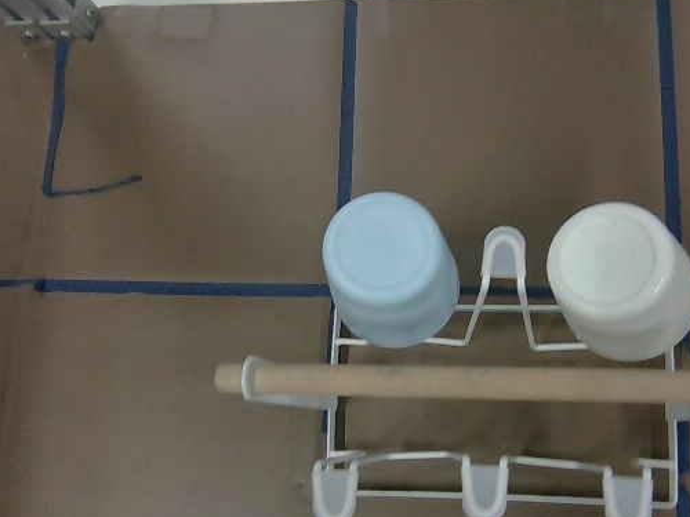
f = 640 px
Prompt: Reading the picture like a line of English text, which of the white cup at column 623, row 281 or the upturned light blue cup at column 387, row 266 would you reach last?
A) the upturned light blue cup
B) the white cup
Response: B)

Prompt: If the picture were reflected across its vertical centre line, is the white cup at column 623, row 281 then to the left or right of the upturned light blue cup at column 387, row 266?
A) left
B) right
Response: A)

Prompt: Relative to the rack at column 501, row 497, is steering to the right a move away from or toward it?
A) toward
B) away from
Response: A)

